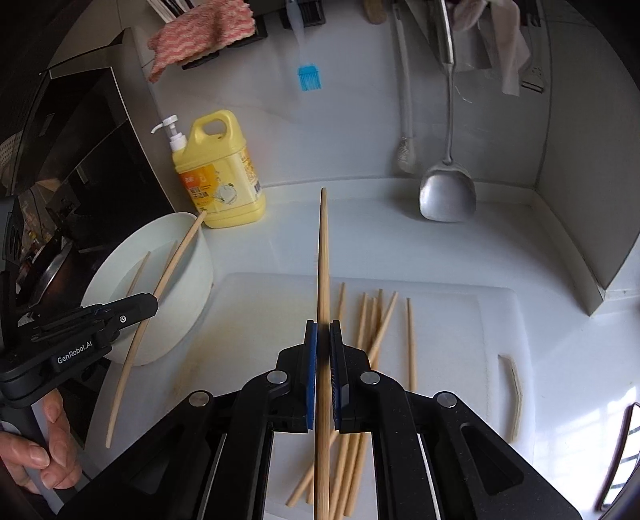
Q: Tell me the distance from the viewpoint to pixel 356,163. Use millimeters. Reply in plain English.
A: Estimated at 408 mm.
Q: Which is nearer to us in this shot, pixel 240,472 or pixel 407,234? Reply in plain English.
A: Pixel 240,472, by the look of it.
Q: How far is pixel 240,472 to pixel 481,412 in millimeters? Reply in plain English.
A: Roughly 221 mm.
Q: Let me know the depth of pixel 247,67. Use millimeters. Reply in plain English.
A: It's roughly 290 mm from the lens.
